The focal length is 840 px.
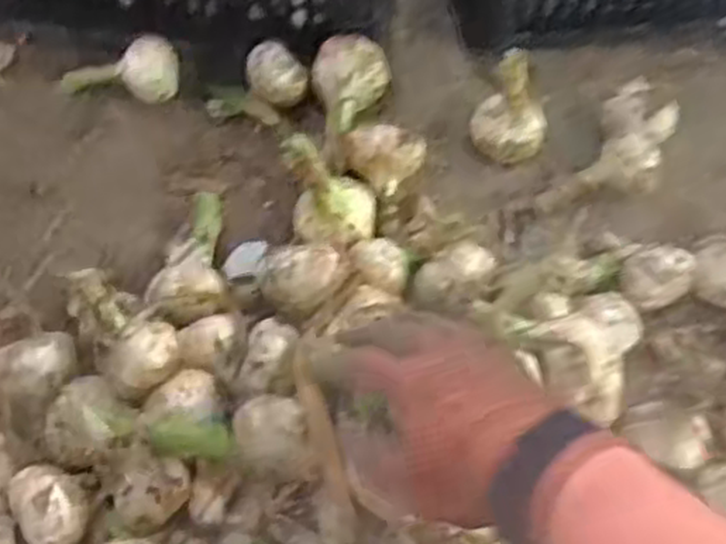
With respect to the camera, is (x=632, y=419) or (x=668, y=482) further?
(x=632, y=419)

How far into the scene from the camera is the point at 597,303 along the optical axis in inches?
22.94

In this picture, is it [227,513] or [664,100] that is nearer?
[227,513]

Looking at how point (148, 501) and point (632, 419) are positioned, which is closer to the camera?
point (148, 501)

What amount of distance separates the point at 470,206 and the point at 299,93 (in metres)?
0.164

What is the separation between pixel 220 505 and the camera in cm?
49.2

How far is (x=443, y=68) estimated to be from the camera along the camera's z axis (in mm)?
749

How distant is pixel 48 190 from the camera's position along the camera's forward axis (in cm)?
64.3

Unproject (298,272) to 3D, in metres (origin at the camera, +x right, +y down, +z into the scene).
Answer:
(-0.043, 0.000, 0.549)

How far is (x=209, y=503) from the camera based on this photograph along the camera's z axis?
0.493 metres

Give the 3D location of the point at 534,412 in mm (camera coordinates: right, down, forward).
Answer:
(76, 62, 378)

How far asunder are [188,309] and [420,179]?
21.4cm

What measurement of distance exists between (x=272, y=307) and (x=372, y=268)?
0.239 feet

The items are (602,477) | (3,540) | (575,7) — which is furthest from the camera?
(575,7)

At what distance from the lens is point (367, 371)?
1.389ft

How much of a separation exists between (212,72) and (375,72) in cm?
14.8

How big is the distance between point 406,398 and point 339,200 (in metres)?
0.234

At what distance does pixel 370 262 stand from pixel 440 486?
0.752 ft

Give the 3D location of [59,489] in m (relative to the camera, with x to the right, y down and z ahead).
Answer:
(-0.175, 0.126, 0.475)

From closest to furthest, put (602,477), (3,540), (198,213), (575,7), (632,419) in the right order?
(602,477) < (3,540) < (632,419) < (198,213) < (575,7)

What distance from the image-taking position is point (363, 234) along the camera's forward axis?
59.7 cm

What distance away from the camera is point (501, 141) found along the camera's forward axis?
653 mm

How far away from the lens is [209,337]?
1.771ft
